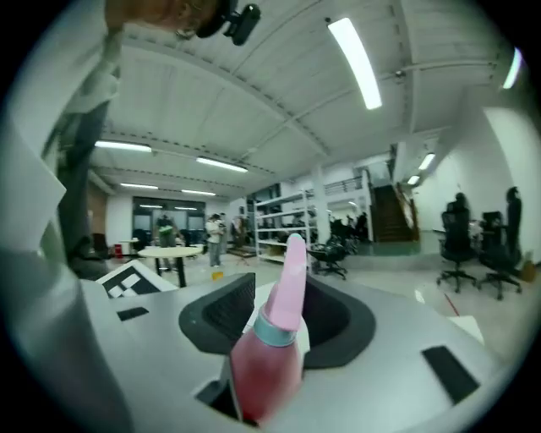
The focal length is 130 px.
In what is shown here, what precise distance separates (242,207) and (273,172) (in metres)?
1.992

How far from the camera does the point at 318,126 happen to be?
207.2 cm

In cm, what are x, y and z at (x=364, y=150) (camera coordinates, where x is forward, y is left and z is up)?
(235.9, -206.6, 143.8)

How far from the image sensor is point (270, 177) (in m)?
4.102

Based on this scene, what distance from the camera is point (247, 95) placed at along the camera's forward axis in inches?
52.07

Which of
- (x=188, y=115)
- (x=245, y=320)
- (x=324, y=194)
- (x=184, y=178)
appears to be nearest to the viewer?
(x=245, y=320)

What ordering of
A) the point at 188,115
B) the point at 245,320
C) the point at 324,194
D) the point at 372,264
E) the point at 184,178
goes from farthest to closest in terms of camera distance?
1. the point at 184,178
2. the point at 324,194
3. the point at 372,264
4. the point at 188,115
5. the point at 245,320

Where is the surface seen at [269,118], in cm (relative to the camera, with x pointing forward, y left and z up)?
(189.1, 7.1, 161.8)

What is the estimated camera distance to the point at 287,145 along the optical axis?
2703 mm

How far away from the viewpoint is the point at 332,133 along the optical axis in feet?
7.314

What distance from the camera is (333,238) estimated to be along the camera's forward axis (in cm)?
240.3

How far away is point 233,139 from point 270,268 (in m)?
3.164

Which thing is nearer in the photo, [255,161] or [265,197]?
[255,161]

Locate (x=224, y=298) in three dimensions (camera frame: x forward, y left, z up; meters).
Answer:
(0.062, 0.028, -0.048)

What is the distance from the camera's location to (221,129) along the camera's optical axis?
6.740 ft

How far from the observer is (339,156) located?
8.945 feet

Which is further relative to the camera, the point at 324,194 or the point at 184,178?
the point at 184,178

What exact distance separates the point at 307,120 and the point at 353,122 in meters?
0.895

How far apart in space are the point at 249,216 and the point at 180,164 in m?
3.003

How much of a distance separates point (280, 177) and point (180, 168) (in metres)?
3.065

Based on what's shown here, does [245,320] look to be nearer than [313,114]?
Yes

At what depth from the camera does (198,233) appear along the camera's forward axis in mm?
4916

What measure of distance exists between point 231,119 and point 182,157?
1.807 m
